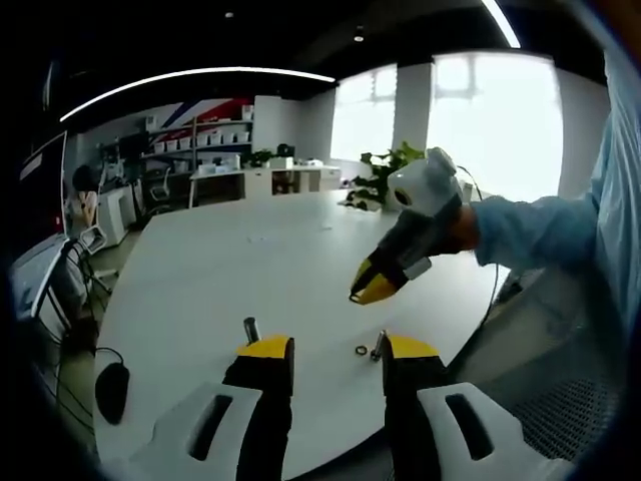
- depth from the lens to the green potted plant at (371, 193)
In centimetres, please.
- roughly 96 cm
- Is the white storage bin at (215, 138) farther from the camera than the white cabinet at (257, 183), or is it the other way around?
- the white storage bin
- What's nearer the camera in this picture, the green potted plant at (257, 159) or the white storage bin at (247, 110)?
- the green potted plant
